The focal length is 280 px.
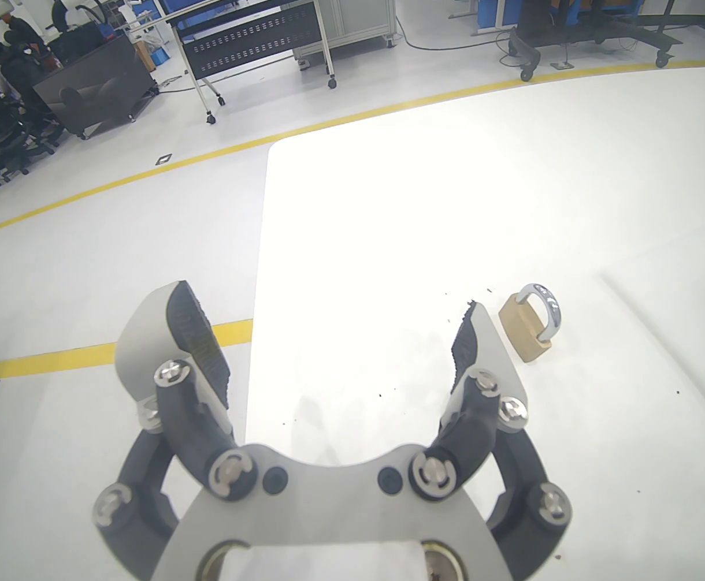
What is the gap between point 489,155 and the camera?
1.180ft

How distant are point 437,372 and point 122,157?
3092 mm

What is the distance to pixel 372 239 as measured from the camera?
0.311 meters

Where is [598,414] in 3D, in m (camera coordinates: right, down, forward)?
(0.170, 0.086, 0.188)

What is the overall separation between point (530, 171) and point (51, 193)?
341.1 centimetres

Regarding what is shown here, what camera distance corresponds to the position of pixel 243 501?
0.055 metres

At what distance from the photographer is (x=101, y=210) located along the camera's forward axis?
1.762 metres

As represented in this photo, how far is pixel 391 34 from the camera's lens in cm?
247.3

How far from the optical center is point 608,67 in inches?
70.73

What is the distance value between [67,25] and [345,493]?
4689 mm

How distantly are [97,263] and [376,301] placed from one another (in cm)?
189.9

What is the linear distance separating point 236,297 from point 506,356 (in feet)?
3.814

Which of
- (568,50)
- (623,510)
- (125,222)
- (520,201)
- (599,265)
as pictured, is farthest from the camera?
(568,50)

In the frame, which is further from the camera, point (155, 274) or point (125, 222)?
point (125, 222)

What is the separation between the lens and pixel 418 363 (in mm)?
227

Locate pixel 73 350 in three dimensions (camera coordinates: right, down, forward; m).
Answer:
(-1.272, 0.276, 1.130)

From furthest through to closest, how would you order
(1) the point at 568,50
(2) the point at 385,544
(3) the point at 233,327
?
(1) the point at 568,50 → (3) the point at 233,327 → (2) the point at 385,544

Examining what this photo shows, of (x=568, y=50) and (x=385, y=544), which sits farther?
(x=568, y=50)

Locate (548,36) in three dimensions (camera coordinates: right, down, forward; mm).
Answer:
(1330, -1717, 1754)

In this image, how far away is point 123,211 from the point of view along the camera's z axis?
1696 millimetres

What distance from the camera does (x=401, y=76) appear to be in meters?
2.101

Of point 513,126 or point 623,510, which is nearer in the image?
point 623,510

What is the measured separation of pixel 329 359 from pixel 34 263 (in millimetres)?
2478
